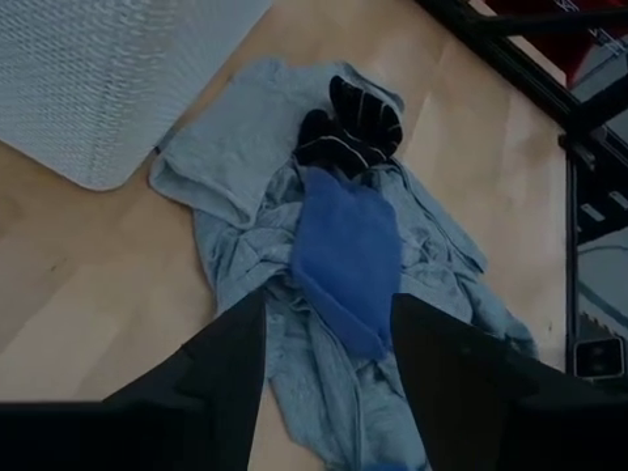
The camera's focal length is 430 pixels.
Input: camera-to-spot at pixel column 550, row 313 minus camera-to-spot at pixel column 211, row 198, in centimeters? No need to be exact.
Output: 17 centimetres
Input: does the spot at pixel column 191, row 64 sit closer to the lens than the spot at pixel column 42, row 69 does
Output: nope
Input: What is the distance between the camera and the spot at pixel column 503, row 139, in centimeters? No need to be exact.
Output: 58 centimetres
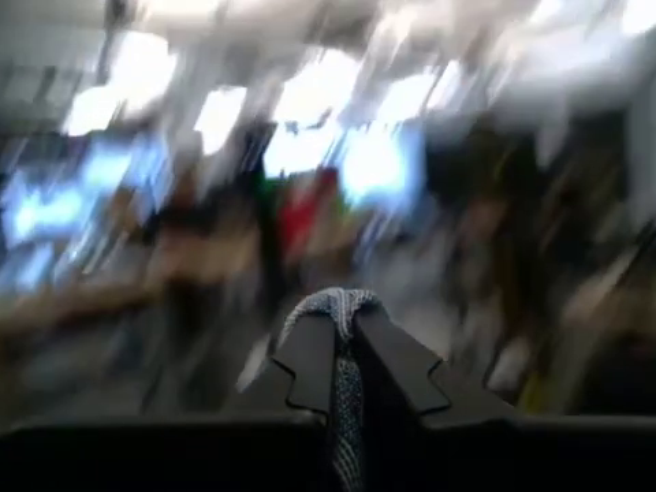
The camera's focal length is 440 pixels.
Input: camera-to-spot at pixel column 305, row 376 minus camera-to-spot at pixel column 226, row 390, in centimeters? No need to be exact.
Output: -258 centimetres
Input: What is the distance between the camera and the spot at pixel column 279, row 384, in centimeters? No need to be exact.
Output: 7 centimetres
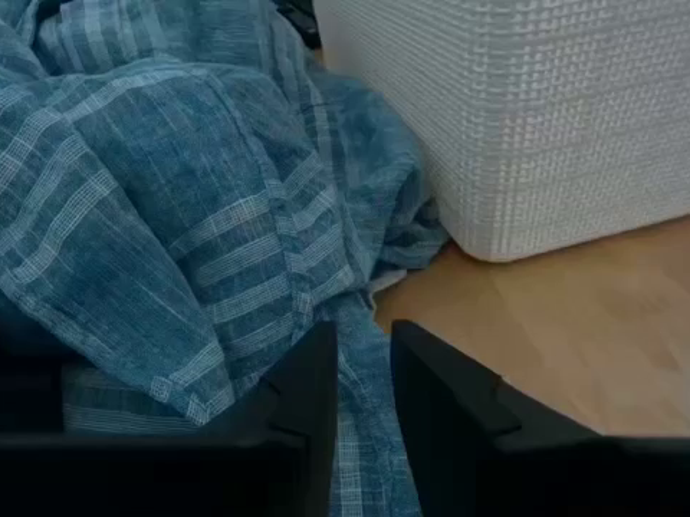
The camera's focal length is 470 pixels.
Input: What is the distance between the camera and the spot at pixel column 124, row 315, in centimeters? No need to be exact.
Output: 15 centimetres
